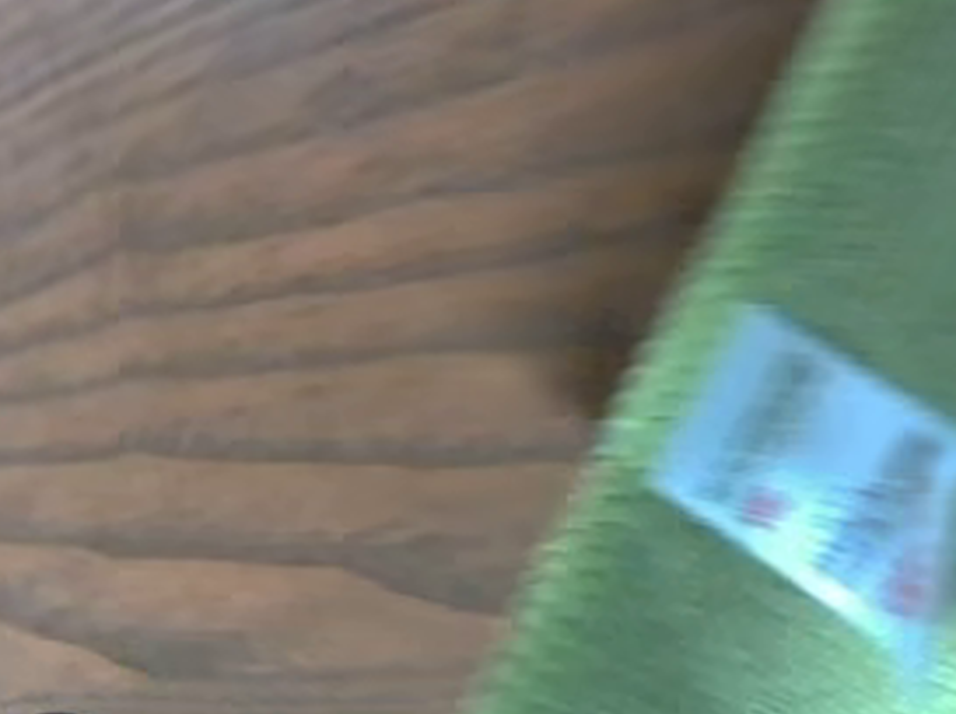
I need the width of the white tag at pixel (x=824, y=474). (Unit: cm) 3.1 centimetres
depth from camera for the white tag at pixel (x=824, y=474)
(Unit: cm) 11.7 centimetres
